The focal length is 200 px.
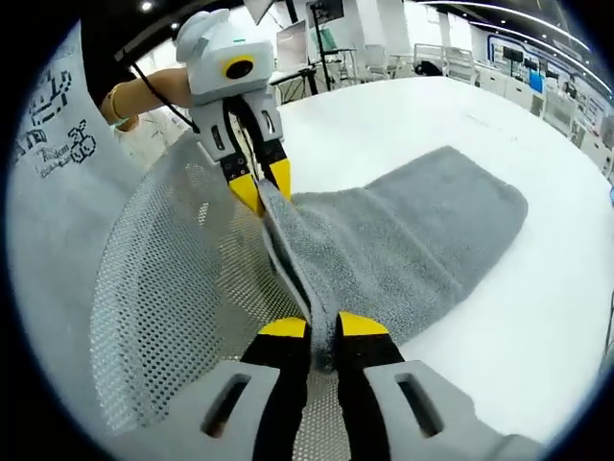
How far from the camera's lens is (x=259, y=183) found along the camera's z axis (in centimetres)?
18.1

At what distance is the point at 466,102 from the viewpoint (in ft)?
1.600

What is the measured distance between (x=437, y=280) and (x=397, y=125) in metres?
0.377

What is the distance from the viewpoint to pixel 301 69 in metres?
0.670

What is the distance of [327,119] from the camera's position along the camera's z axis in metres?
0.491

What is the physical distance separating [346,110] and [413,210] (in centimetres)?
42.3

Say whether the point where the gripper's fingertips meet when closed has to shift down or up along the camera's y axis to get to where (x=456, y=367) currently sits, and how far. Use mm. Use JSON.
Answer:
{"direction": "down", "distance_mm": 77}

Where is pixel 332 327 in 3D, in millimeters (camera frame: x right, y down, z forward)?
(9, 58, 101)

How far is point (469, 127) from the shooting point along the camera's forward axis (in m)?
0.361

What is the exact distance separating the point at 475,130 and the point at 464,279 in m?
0.424

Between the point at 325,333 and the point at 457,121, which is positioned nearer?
the point at 325,333

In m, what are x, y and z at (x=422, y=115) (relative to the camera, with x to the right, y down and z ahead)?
(0.280, -0.284, 0.427)

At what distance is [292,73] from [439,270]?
0.879 meters

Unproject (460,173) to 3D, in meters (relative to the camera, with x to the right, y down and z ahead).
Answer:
(0.228, -0.080, 0.257)

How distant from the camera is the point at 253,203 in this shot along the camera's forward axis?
17.7 cm

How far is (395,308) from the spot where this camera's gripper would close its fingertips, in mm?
65

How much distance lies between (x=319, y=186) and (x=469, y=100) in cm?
75.3

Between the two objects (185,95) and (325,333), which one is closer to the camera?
(325,333)

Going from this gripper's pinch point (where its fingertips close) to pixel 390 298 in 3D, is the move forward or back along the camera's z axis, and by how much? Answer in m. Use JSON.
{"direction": "forward", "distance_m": 0.033}

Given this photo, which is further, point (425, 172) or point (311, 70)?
point (311, 70)

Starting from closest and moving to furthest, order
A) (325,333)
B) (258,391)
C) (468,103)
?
1. (258,391)
2. (325,333)
3. (468,103)

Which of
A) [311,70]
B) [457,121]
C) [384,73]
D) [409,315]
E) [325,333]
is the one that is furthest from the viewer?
[384,73]

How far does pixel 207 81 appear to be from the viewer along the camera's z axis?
11.6 cm

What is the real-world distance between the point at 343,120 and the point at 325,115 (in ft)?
0.261

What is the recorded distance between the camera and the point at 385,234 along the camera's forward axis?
0.685 ft

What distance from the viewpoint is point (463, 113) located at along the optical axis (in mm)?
419

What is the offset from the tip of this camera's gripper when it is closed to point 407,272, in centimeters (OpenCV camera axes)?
(7.5, -0.9, 4.8)
